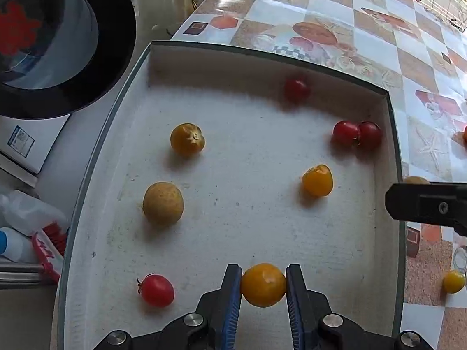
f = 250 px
Q1. If you traced a finger across the picture starting from its right side, would it hit the yellow tomato @ x=453, y=281 after the brown fruit @ x=163, y=203?
A1. no

Q2. If the camera image were flipped horizontally, on which side of the orange fruit @ x=264, y=284 would the yellow tomato @ x=453, y=281 appear, right or left?
A2. left

Q3. In a top-to-bottom list of what's in the photo, would the orange fruit @ x=264, y=284 be placed after the brown fruit @ x=163, y=203?
A3. yes

Q4. Should the photographer's focus distance for the orange fruit @ x=264, y=284 be set nearer or farther compared with that for the yellow tomato @ x=453, y=281?
A4. nearer

Q5. For which would a laser rangefinder at the camera measure a shorter light flight time: the yellow tomato @ x=453, y=281 or the orange fruit @ x=264, y=284?
A5. the orange fruit

